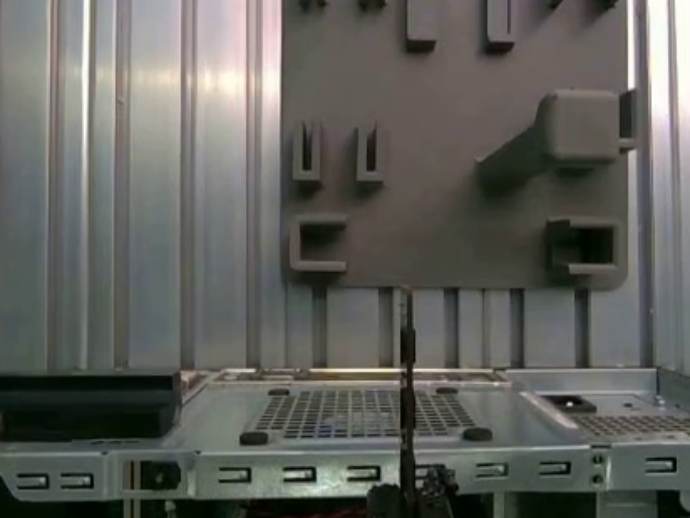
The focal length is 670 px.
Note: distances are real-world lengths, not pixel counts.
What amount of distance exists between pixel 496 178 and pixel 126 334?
23.5 centimetres

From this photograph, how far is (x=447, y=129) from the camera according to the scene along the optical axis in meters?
0.392

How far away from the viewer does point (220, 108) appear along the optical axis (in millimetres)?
399

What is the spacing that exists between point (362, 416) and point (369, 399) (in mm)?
29

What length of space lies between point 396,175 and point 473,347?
11.3 centimetres

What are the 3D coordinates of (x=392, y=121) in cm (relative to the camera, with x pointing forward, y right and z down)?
(39.3, 2.8, -8.2)

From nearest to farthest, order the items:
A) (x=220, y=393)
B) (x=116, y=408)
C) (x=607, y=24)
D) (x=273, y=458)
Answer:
(x=273, y=458), (x=116, y=408), (x=220, y=393), (x=607, y=24)

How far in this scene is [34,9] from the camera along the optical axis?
39.9 centimetres

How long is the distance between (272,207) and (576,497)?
0.229 m

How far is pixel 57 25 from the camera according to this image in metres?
0.399

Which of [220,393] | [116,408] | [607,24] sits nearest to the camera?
[116,408]

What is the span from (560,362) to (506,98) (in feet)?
0.531

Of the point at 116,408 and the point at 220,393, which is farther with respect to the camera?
the point at 220,393

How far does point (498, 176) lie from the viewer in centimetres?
37.0

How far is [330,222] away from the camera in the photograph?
35.4cm

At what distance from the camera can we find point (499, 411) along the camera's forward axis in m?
0.281

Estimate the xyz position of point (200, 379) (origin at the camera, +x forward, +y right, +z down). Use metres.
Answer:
(0.367, -0.079, 0.066)

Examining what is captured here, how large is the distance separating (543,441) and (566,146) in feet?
0.364

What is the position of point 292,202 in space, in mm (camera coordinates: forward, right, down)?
(393, -31, -34)

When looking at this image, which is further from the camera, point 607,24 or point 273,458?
point 607,24

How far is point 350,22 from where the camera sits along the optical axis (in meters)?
0.392

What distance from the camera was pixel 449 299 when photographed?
0.400 meters

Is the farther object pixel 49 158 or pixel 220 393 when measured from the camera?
pixel 49 158
